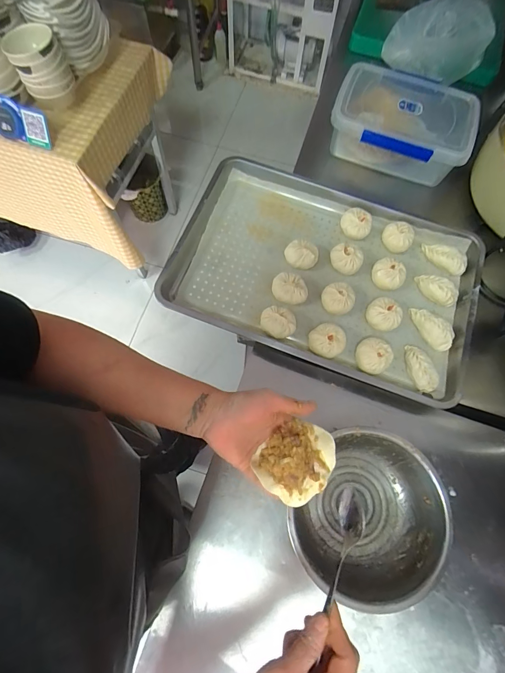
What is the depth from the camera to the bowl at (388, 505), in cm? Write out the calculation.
Edges: (371, 429), (372, 614)
Physical size parallel to the image plane ≈ 28.9 cm
Apparent size = √((372 − 371)² + (614 − 429)²) = 185 px
Focal length ≈ 340 px
Distance from the camera = focal length × physical size ÷ apparent size = 340 × 28.9 ÷ 185 = 53.1 cm
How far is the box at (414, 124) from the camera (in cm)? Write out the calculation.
Edges: (333, 105), (474, 147)
Physical size parallel to the image plane ≈ 34.3 cm
Apparent size = √((474 − 333)² + (147 − 105)²) = 147 px
Distance from the camera = focal length × physical size ÷ apparent size = 340 × 34.3 ÷ 147 = 79.3 cm
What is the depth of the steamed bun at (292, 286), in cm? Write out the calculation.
Edges: (271, 290), (308, 290)
Physical size parallel to the image plane ≈ 7.1 cm
Apparent size = 308 − 271 = 37 px
Distance from the camera = focal length × physical size ÷ apparent size = 340 × 7.1 ÷ 37 = 65.2 cm
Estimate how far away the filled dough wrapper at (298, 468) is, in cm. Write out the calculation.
Edges: (321, 427), (271, 494)
Physical size parallel to the image plane ≈ 9.5 cm
Apparent size = √((321 − 271)² + (494 − 427)²) = 84 px
Distance from the camera = focal length × physical size ÷ apparent size = 340 × 9.5 ÷ 84 = 38.5 cm
